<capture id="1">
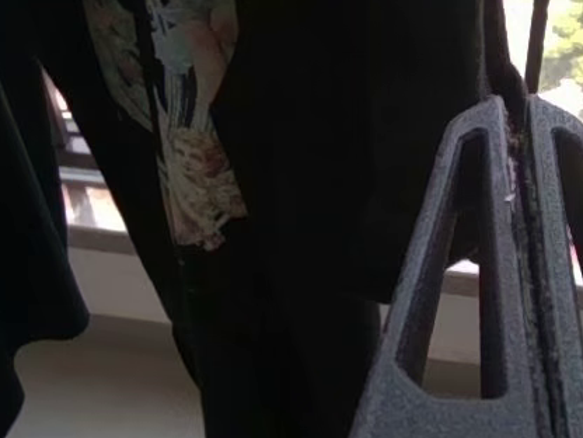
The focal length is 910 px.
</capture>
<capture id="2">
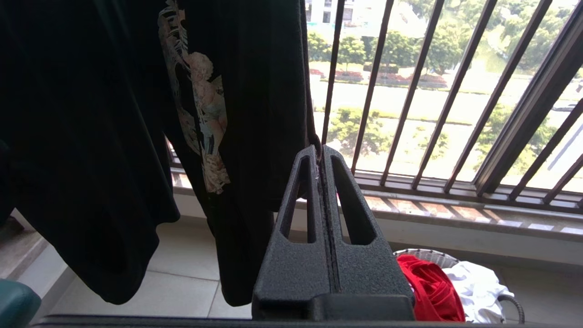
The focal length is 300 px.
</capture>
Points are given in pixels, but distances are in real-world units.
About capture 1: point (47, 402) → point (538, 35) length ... 88.1 cm.
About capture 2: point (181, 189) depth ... 120.4 cm.
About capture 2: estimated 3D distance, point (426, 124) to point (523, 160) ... 39.7 cm.
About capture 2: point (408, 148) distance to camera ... 111.3 cm.
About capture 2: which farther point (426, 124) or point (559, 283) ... Point (559, 283).
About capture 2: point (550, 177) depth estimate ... 110.9 cm.
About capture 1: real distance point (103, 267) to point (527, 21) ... 66.6 cm.
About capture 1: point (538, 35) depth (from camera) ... 101.5 cm.
